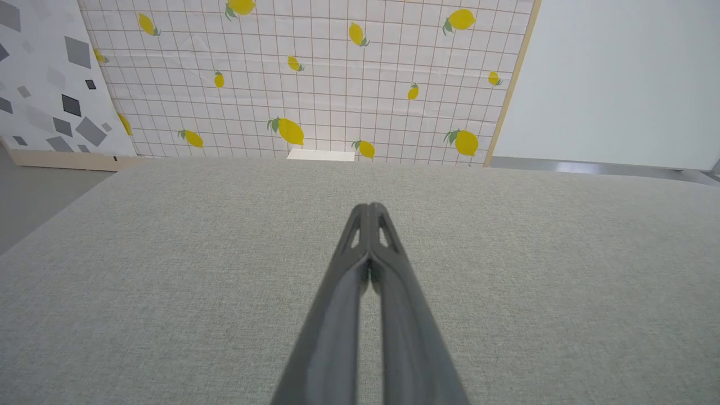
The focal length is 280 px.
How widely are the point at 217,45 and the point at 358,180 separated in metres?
0.687

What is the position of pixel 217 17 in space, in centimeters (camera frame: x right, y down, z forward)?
(-37.6, -46.8, 72.6)

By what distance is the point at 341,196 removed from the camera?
33.0 cm

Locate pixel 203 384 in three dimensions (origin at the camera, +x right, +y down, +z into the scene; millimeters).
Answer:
(-94, 119, 163)

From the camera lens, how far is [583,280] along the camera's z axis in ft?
0.773

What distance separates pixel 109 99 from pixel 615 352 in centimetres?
125.3

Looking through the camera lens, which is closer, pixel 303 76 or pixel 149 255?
pixel 149 255

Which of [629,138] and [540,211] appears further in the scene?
[629,138]

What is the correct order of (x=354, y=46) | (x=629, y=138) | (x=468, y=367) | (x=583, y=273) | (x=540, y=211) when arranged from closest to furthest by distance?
(x=468, y=367) < (x=583, y=273) < (x=540, y=211) < (x=354, y=46) < (x=629, y=138)

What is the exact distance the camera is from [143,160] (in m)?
0.967

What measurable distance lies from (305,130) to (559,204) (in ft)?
2.414

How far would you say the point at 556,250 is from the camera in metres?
0.267

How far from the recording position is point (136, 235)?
26.9 cm

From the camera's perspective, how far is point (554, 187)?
382 millimetres

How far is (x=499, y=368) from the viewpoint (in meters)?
0.176

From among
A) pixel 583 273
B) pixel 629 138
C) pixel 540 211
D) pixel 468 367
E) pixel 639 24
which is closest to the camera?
pixel 468 367

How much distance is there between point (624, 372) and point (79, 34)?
127.3 cm

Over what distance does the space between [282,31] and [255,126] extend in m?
0.303

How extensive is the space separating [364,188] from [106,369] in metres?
0.277

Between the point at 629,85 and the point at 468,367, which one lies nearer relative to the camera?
the point at 468,367

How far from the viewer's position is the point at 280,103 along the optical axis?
2.801ft

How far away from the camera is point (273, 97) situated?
33.23 inches

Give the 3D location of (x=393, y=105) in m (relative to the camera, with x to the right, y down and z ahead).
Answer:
(0.111, -0.267, 0.849)
